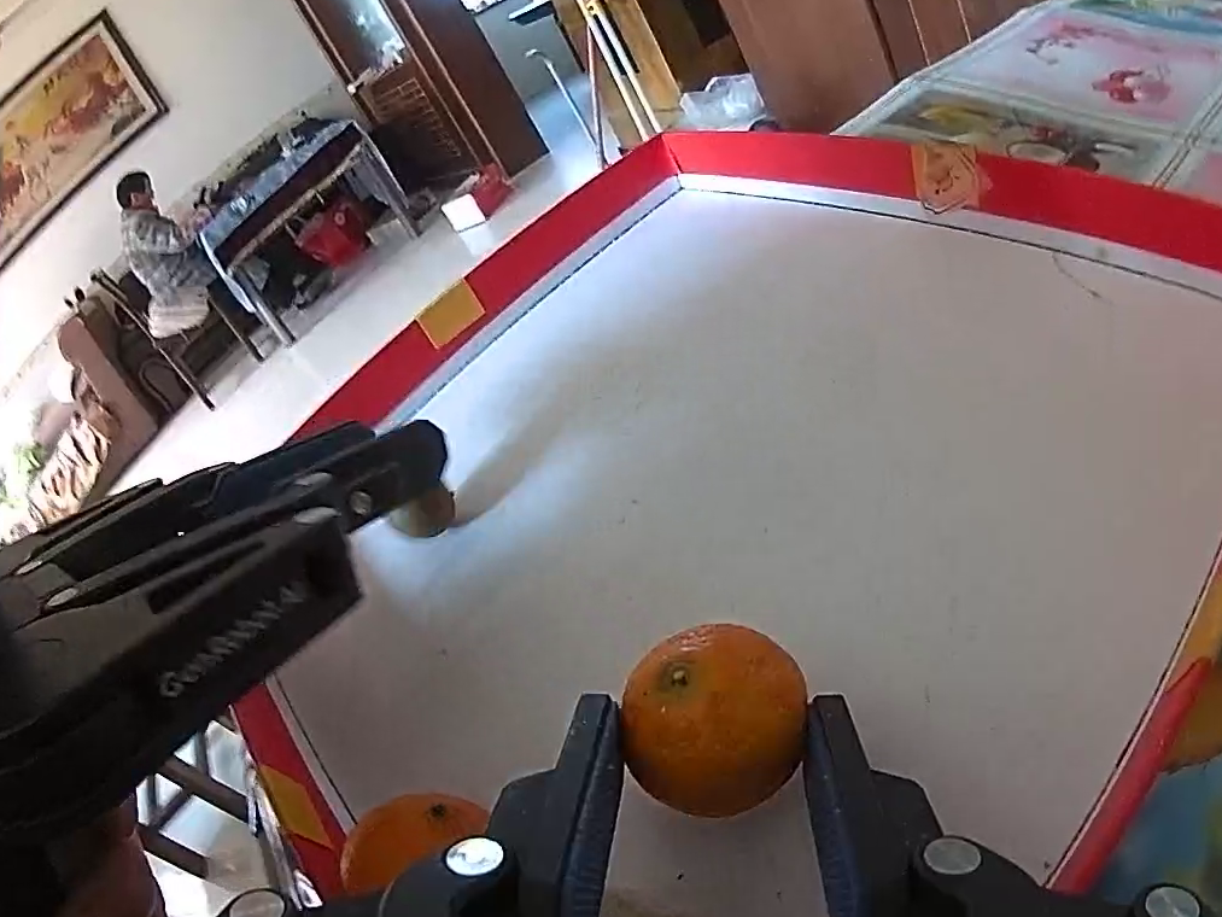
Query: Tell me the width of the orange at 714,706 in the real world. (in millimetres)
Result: 28 millimetres
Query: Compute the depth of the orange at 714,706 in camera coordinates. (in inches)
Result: 4.2 inches
